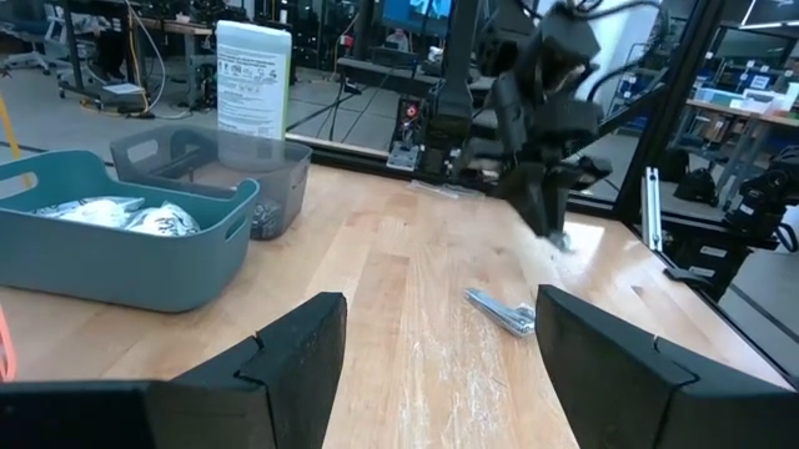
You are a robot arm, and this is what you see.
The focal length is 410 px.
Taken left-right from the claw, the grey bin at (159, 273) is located 0.19 metres left.
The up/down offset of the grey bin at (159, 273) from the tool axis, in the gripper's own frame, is 0.08 metres down.
